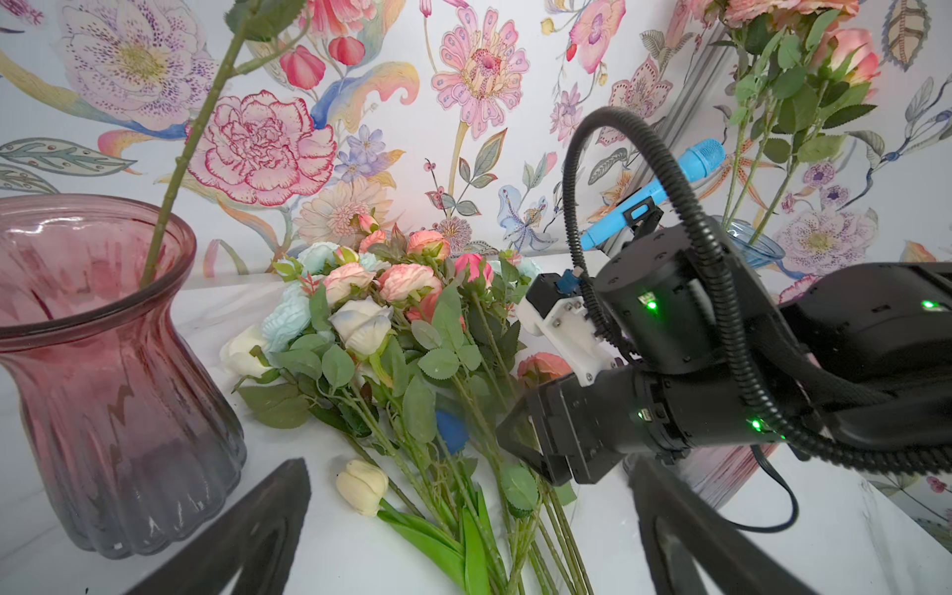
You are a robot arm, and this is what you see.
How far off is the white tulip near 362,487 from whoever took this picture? Approximately 27.4 cm.
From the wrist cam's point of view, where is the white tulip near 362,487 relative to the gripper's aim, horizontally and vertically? 8.9 cm left; 17.2 cm down.
